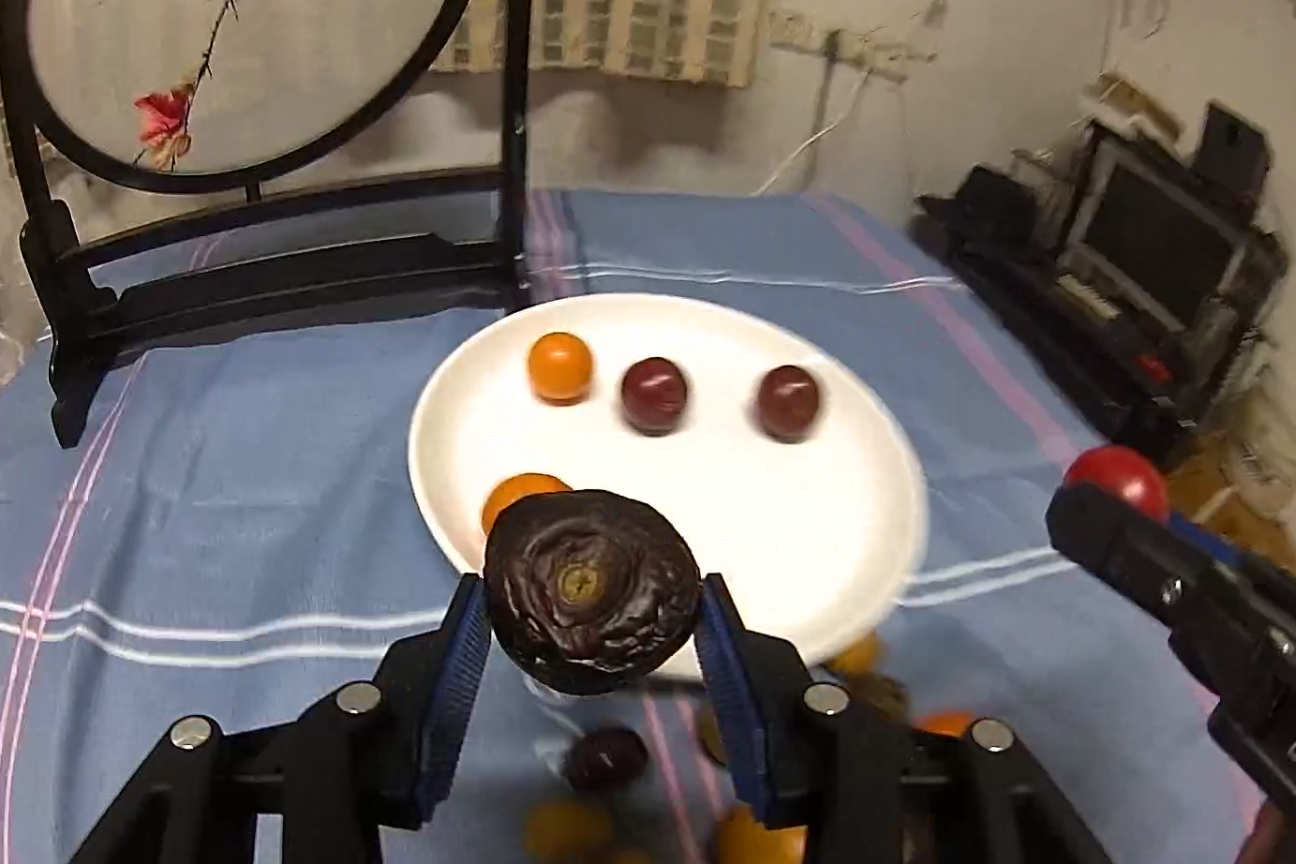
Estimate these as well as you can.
**Question:** How much jaw opening does the dark wrinkly fruit located at column 595, row 586 require?
**Answer:** 4.2cm

**Question:** Roughly how far is the blue striped cloth located at column 230, row 548 from the white plate located at column 813, row 531 in the actual scene?
**Answer:** 28.8cm

**Question:** Which is the closer of the two, the white plate located at column 813, row 531 or the dark wrinkly fruit located at column 595, row 586?
**Answer:** the dark wrinkly fruit

